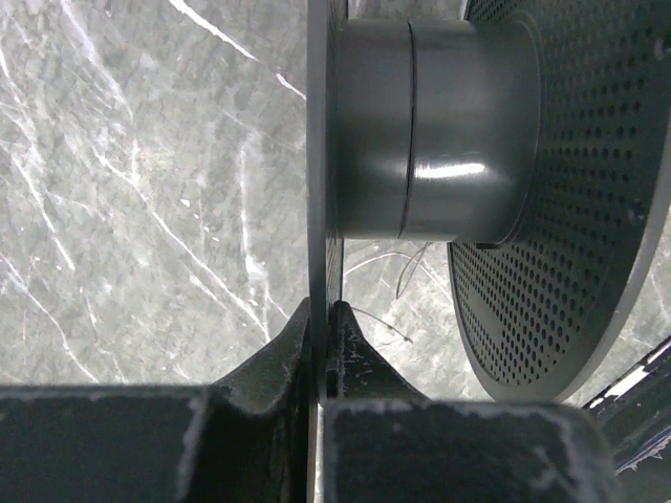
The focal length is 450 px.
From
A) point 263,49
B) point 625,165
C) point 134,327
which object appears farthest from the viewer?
point 134,327

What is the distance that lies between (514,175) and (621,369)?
0.847 feet

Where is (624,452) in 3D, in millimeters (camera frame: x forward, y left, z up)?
(347, -228, -159)

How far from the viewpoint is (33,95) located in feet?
0.923

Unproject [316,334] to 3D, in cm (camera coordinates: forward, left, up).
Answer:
(10.2, 0.4, -1.9)

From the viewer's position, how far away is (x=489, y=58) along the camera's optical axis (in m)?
0.143

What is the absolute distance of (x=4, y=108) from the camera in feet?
0.937

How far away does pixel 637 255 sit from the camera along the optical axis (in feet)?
0.328

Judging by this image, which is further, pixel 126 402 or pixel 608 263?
pixel 608 263

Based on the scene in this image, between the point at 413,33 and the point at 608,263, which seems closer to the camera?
the point at 608,263

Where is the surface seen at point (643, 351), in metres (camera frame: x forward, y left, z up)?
(0.316, -0.221, -0.072)

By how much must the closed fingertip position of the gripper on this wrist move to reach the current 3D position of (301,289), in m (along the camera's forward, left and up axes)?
(0.168, 0.022, -0.008)

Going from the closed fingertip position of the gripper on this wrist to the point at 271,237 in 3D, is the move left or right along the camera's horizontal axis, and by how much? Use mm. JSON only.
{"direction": "left", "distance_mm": 41}

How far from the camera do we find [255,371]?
0.288 ft

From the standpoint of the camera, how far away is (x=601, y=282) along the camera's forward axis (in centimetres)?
11.1

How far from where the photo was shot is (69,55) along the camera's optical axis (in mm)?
270

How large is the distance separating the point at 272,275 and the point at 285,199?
0.181ft

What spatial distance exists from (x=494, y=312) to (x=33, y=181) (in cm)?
30.1

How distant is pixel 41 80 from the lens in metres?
0.277

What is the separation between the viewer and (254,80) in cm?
26.8

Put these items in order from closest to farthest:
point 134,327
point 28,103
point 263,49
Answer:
1. point 263,49
2. point 28,103
3. point 134,327

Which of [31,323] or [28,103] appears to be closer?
[28,103]

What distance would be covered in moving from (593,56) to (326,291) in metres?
0.096

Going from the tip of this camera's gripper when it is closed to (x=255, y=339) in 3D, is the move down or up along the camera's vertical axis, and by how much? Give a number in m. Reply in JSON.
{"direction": "down", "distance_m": 0.046}

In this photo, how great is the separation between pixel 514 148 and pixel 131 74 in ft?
0.761

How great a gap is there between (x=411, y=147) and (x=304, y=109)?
147 mm

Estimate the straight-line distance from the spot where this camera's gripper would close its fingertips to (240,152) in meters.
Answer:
0.167
